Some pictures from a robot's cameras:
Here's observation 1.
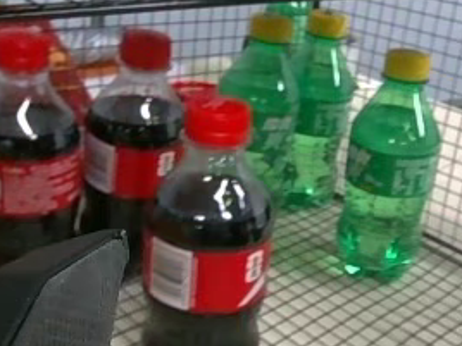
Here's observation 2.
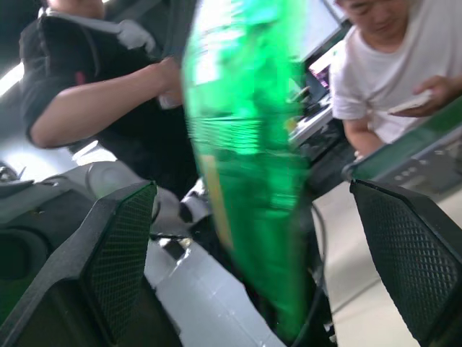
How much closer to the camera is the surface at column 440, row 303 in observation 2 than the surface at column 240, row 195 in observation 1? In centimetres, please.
24.4 cm
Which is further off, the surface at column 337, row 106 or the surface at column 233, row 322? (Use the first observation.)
the surface at column 337, row 106
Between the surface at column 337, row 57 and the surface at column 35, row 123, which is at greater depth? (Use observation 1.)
the surface at column 337, row 57
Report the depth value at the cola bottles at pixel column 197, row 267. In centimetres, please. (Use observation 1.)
30.2 cm
